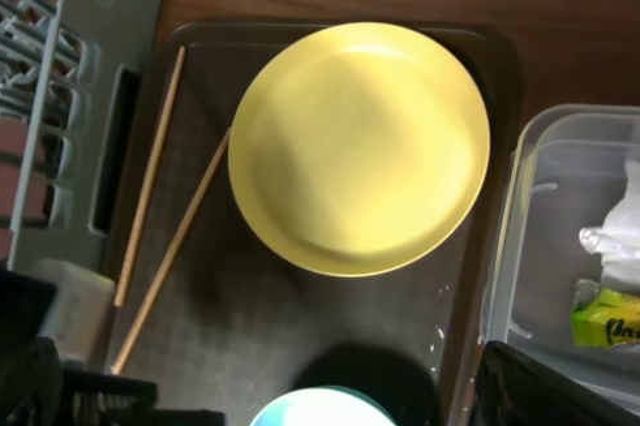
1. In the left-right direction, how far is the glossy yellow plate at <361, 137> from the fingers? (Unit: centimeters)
right by 7.3 centimeters
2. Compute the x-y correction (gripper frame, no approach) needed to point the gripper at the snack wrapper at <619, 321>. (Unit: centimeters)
right by 20.9 centimeters; down by 8.4 centimeters
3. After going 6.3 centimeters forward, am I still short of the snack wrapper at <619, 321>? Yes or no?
yes
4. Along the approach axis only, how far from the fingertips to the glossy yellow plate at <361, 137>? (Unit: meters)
~0.249 meters
